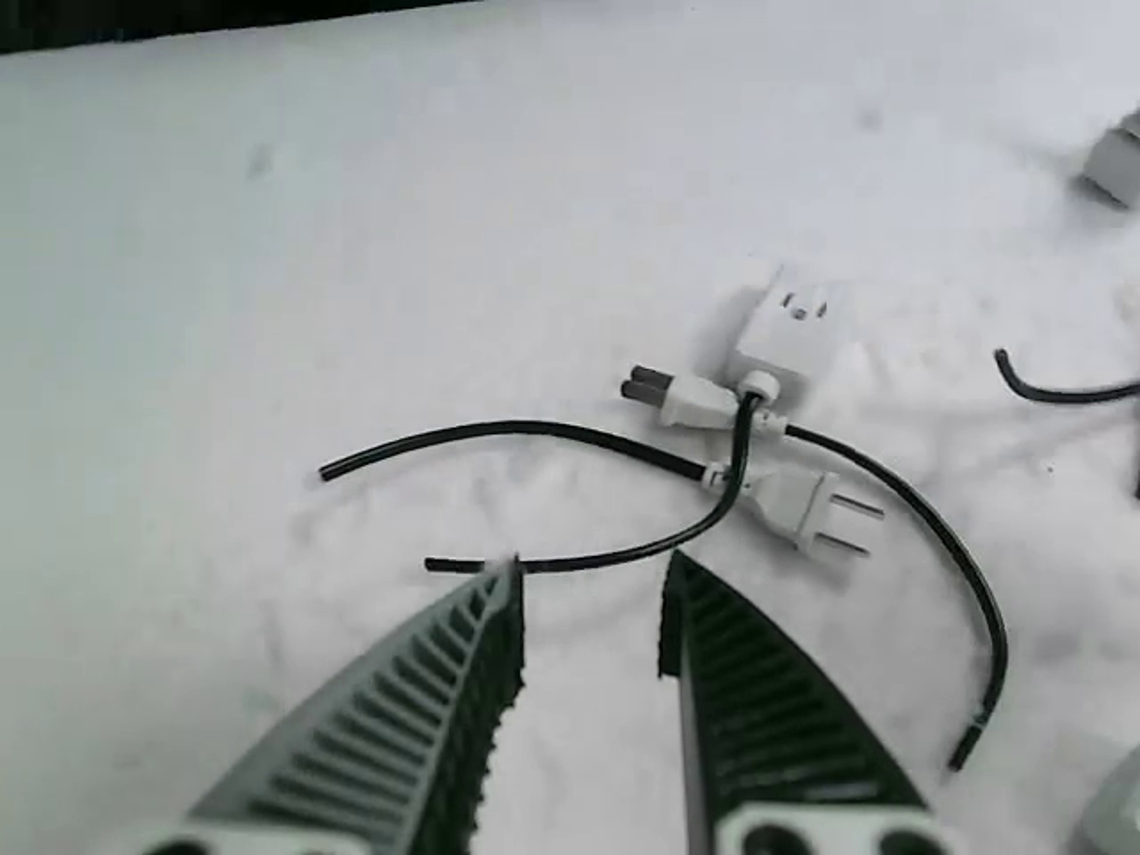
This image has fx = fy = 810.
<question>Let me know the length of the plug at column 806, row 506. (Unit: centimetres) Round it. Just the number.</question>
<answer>4</answer>
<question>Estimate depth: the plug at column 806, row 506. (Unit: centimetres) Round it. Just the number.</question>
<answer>21</answer>
